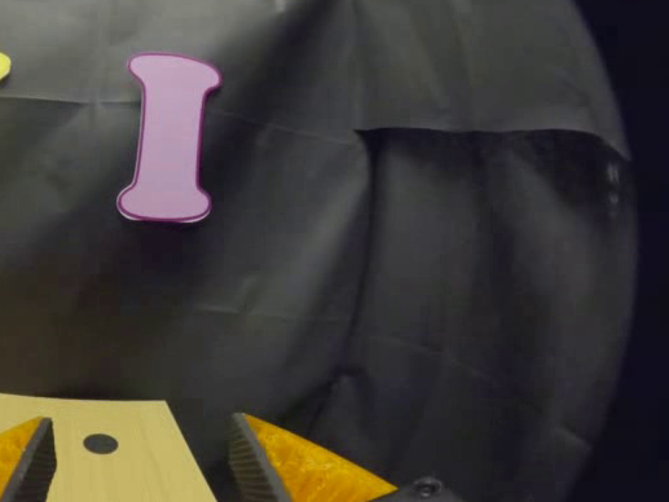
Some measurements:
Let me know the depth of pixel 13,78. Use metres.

0.470 m

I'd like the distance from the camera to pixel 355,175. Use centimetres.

87.9 cm

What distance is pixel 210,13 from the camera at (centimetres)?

67.3 cm

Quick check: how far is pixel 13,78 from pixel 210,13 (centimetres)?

41.5 cm

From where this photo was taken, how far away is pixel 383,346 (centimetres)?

85.0 cm

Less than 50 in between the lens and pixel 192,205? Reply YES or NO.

YES

